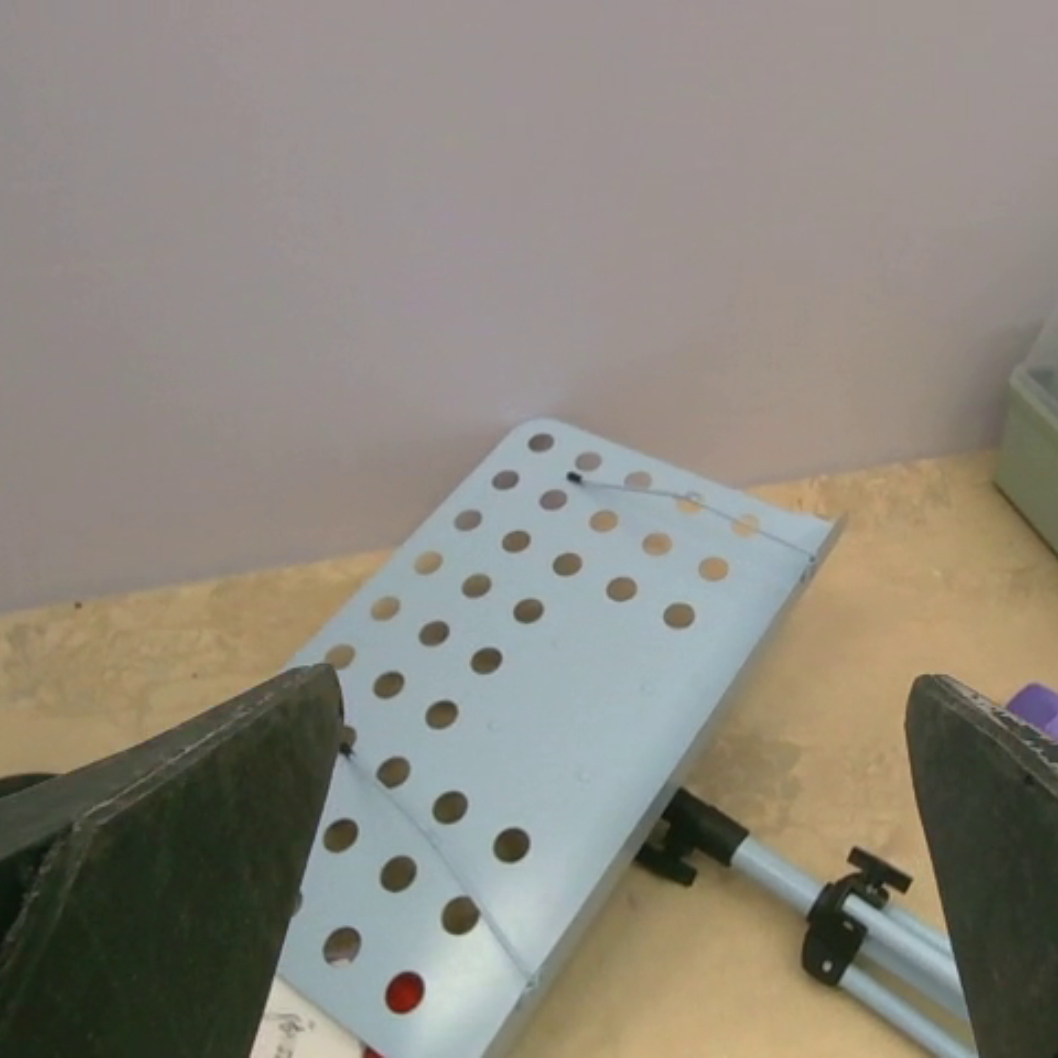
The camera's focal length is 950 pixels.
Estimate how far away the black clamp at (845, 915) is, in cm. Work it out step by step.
Real size ≈ 7.1 cm
Opposite edges: (805, 971), (884, 863)
Size in the image = √((884 - 805)² + (971 - 863)²) = 134 px
Distance from the camera = focal length × real size / size in the image = 950 × 7.1 / 134 = 50.3 cm
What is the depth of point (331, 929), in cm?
48.2
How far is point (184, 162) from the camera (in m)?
0.522
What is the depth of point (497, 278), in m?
0.637
